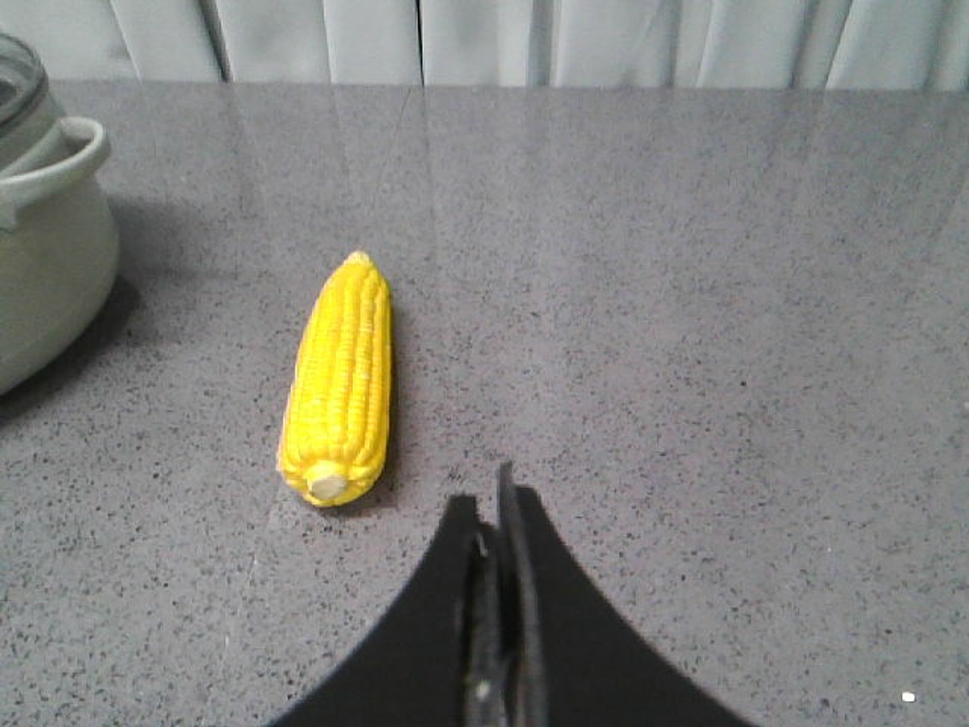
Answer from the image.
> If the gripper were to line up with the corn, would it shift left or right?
left
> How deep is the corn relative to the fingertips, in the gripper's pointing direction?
approximately 20.2 cm
